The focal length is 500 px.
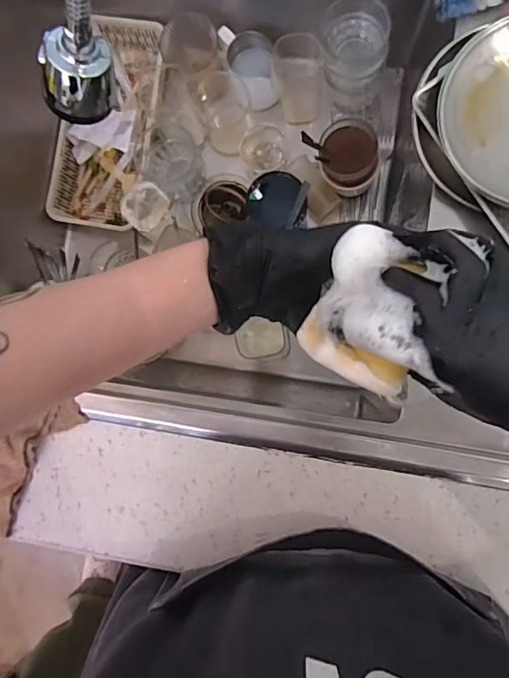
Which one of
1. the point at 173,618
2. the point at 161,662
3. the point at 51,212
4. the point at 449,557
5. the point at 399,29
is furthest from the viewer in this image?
the point at 51,212

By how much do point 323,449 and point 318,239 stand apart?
0.698 feet

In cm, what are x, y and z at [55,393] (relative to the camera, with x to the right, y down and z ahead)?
(-9.8, 2.7, 25.0)

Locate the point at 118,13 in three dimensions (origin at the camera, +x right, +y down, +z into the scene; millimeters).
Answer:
(-193, -463, 696)

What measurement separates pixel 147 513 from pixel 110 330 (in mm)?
254

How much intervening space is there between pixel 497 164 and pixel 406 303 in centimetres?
25.3

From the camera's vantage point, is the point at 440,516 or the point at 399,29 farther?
the point at 399,29

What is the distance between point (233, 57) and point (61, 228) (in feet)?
1.152

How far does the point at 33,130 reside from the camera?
67.3 cm

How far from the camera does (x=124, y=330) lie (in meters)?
0.261

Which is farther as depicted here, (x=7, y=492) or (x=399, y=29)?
(x=399, y=29)

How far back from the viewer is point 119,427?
0.458 meters

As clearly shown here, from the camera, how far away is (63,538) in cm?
46.2

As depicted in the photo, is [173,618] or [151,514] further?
[151,514]

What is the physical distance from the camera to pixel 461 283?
23.1cm

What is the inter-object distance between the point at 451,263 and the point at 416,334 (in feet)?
0.125

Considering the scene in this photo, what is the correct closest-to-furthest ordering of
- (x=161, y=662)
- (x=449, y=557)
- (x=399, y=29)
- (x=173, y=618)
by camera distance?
(x=161, y=662) < (x=173, y=618) < (x=449, y=557) < (x=399, y=29)

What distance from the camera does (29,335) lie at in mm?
236

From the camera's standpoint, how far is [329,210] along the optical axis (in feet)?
2.352

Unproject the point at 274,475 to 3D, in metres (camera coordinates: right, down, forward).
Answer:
(0.018, 0.120, 0.442)

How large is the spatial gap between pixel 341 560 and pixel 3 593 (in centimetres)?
120.6

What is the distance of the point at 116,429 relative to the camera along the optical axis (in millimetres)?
458

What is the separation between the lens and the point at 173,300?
0.900ft
